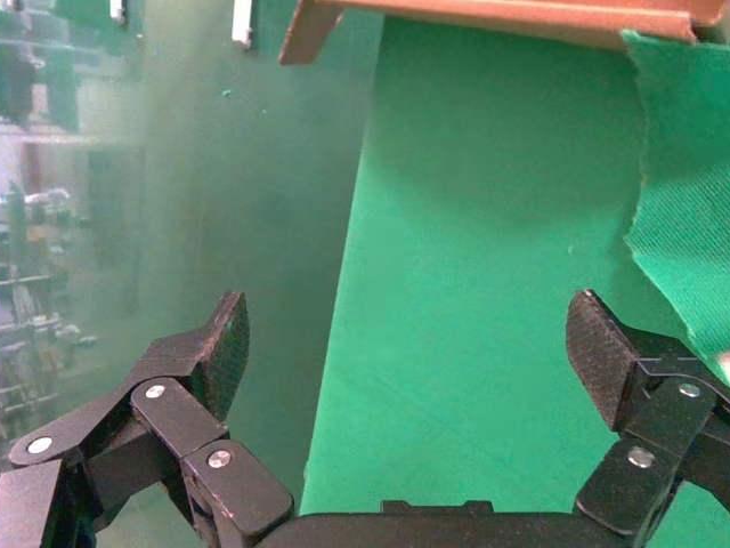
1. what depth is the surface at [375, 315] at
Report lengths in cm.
34.8 cm.
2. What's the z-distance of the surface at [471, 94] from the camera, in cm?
26.7 cm.
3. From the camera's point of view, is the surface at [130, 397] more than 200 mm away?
No.
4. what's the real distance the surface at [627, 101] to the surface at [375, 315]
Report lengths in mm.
201 mm.
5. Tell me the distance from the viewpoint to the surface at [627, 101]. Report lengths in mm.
216 mm.
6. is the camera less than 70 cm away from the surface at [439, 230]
Yes.
